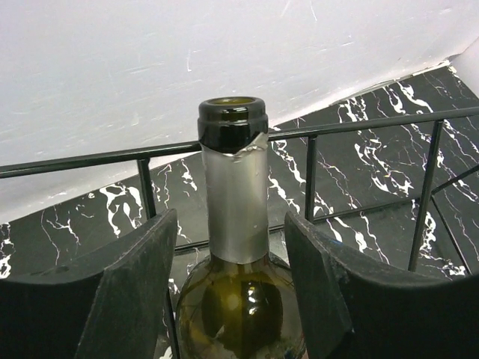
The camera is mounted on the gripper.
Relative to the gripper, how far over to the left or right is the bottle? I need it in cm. right 0.4
